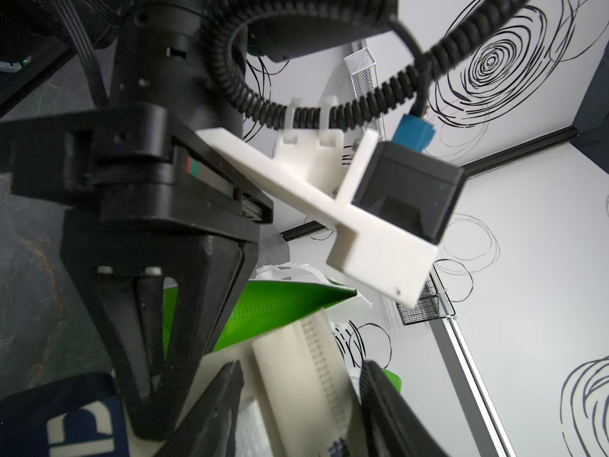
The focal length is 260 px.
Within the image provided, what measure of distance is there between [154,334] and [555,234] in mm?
922

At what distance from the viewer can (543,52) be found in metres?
0.61

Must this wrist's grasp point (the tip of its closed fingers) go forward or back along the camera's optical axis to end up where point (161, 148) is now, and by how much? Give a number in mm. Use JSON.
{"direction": "back", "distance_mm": 28}

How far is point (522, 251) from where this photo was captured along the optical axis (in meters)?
0.69

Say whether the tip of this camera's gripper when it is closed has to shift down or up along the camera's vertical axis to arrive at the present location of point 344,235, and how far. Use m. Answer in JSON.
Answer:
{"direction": "up", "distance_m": 0.048}

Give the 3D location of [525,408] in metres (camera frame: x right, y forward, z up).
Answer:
(0.456, 0.537, -0.348)

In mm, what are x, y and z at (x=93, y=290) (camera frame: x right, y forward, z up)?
(-81, 96, -22)

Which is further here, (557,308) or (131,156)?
(557,308)

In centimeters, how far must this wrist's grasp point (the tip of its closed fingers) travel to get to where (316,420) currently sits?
1.4

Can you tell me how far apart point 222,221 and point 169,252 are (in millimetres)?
21

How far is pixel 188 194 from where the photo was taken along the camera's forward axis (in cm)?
7.5

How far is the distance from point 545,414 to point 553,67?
741 mm

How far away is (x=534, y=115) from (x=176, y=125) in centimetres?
99.2

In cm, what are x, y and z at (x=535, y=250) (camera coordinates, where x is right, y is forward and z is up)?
(60.5, 68.0, -5.3)

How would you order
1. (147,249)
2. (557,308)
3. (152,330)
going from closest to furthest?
(147,249) → (152,330) → (557,308)

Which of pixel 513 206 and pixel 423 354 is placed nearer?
pixel 423 354

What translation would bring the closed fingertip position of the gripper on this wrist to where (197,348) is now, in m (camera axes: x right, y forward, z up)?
(-0.040, 0.001, 0.008)

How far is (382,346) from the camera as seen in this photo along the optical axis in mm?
704

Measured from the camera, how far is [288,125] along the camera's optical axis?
0.10 m

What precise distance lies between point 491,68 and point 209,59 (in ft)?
2.58

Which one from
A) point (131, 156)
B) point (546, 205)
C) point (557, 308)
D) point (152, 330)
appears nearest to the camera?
point (131, 156)

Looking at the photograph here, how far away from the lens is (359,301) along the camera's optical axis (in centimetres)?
24.5

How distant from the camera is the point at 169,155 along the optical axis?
69 millimetres

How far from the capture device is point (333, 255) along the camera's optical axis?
8.9 cm

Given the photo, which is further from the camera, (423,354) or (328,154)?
(423,354)

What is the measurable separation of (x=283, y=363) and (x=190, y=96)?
0.329 feet

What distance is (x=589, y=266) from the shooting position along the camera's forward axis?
0.62m
